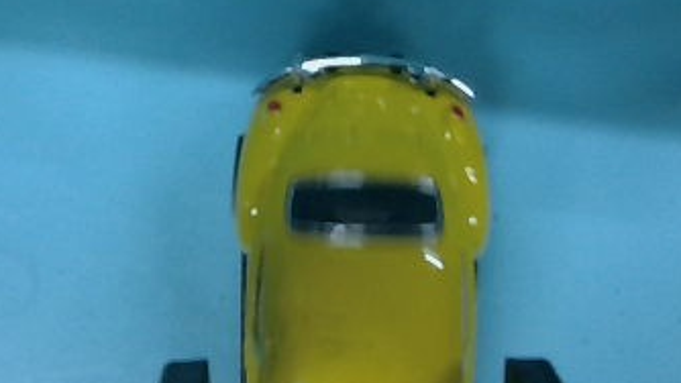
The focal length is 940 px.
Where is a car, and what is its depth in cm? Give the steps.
Location: (359, 198)
Opposite edges: (240, 307), (475, 308)
Size in pixels = √((475 − 240)² + (308 − 307)²) = 235 px
Physical size ≈ 4.0 cm
Depth = focal length × physical size ÷ size in pixels = 940 × 4.0 ÷ 235 = 16.0 cm
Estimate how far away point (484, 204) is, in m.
0.16
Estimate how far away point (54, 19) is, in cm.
19.2
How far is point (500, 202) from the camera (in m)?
0.19
